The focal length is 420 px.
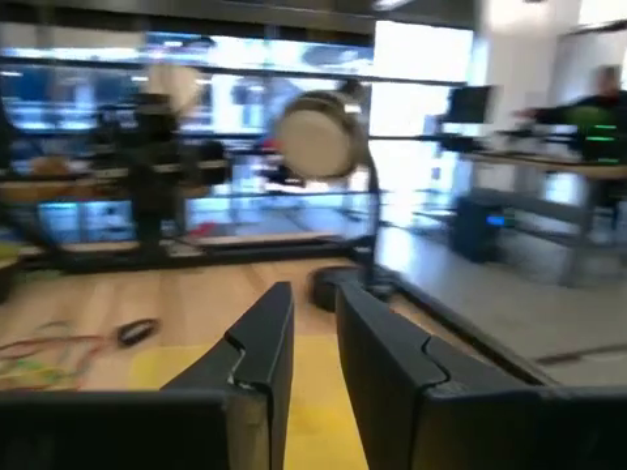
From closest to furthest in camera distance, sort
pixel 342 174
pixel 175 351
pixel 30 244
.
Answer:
1. pixel 175 351
2. pixel 342 174
3. pixel 30 244

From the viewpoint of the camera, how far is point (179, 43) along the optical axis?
11.884 feet

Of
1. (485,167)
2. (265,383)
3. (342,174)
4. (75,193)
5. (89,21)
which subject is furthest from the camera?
(485,167)

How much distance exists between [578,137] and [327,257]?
2.700 metres

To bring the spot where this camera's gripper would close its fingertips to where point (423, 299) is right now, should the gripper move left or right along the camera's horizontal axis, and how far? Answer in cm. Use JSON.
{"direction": "right", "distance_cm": 15.3}

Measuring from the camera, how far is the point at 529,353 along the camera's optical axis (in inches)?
88.28

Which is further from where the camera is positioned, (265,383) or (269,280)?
(269,280)

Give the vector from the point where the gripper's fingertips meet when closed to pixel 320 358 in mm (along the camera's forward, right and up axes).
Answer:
(280, 3, -94)

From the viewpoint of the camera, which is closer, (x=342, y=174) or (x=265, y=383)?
(x=265, y=383)

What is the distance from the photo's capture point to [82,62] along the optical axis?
11.091 ft

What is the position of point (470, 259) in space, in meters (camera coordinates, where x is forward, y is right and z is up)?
(3.539, 1.264, -0.195)

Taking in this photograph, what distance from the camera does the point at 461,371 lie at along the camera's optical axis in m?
0.067

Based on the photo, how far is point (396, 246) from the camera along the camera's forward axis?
3.936 meters

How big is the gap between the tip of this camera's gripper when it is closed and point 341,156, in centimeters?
43.9

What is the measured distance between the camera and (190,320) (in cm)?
54.5

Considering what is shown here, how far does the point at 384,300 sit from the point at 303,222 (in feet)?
11.272

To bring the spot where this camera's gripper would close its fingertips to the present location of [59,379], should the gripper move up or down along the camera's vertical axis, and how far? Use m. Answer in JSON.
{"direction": "down", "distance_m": 0.126}

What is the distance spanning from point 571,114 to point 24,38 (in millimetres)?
4069

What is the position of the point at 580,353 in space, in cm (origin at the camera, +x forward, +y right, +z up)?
(227.1, 136.3, -60.6)

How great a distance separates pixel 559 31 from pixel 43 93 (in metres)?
4.519

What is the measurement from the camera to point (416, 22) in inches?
162.36

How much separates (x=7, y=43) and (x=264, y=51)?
6.896ft

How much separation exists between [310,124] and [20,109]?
12.446 feet

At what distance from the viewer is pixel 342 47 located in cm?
401.5

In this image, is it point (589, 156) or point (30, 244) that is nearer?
point (30, 244)

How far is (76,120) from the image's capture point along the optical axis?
3.457 metres

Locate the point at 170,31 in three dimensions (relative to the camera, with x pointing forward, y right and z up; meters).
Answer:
(3.570, -1.235, 1.751)
